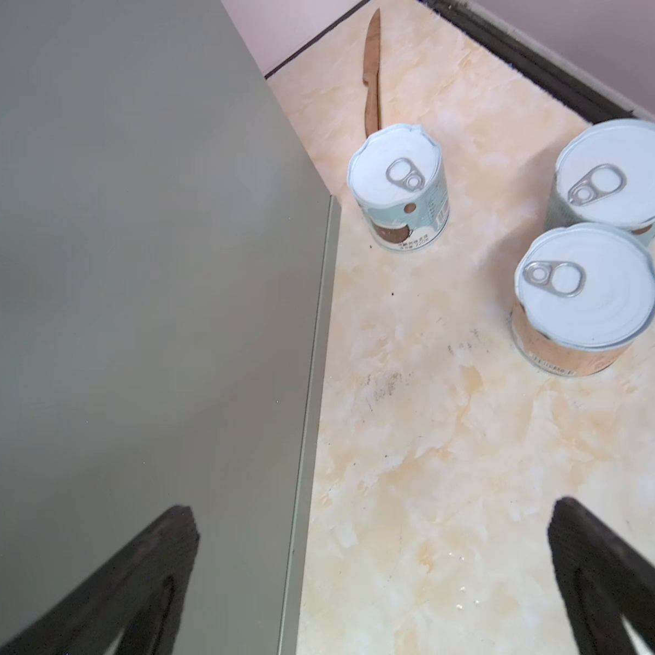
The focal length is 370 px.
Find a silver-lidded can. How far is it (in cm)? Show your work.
Location: (394, 178)
Opposite edges: (360, 208), (443, 167)
Span in pixels = √((443 − 360)² + (208 − 167)²) = 93 px
Actual span ≈ 6.7 cm
Distance from the camera = focal length × actual span ÷ span in pixels = 370 × 6.7 ÷ 93 = 26.7 cm
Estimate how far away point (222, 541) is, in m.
0.19
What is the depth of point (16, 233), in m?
0.11
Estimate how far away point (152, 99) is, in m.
0.16
